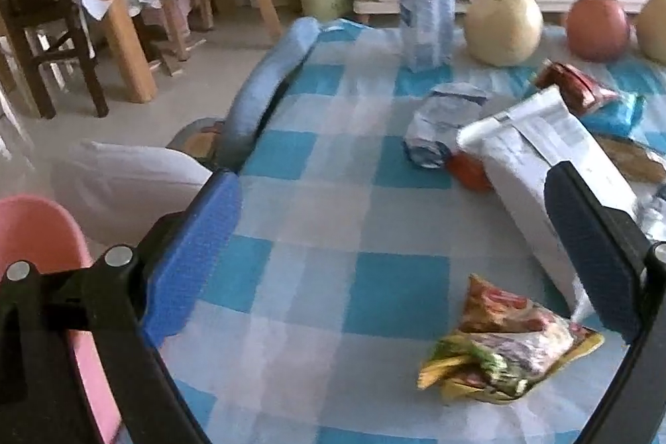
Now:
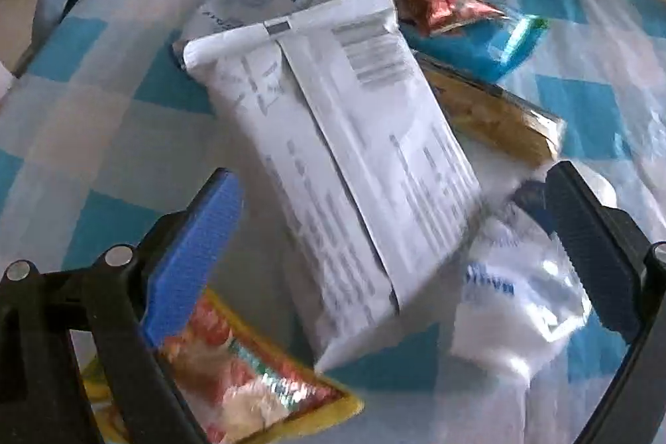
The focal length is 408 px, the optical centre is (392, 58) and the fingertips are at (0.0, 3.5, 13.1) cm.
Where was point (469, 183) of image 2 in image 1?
[630, 194]
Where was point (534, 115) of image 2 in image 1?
[652, 153]
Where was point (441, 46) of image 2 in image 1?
[591, 121]
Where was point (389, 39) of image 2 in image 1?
[570, 116]
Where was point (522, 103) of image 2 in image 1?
[645, 147]
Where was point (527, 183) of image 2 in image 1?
[661, 186]
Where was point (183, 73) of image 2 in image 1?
[414, 163]
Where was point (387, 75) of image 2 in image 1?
[576, 137]
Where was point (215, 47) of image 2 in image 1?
[478, 132]
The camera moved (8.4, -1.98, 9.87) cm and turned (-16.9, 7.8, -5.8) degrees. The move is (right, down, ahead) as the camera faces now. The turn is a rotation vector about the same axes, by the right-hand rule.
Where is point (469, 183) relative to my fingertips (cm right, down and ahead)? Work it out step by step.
Same point in image 1: (630, 194)
Lens distortion: too large to triangulate
Depth ≈ 15.5 cm
Right of the camera ≈ 3.1 cm
Down from the camera ≈ 5.0 cm
Offset = (right, down, depth) - fingertips = (3.1, 5.0, 15.5) - (0.0, 3.5, 13.1) = (3.1, 1.5, 2.4) cm
Between the fingers? no
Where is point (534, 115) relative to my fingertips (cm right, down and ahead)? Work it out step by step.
Same point in image 1: (652, 153)
Lens distortion: too large to triangulate
Depth ≈ 18.7 cm
Right of the camera ≈ 6.9 cm
Down from the camera ≈ 2.8 cm
Offset = (right, down, depth) - fingertips = (6.9, 2.8, 18.7) - (0.0, 3.5, 13.1) = (6.9, -0.7, 5.6) cm
Between the fingers? no
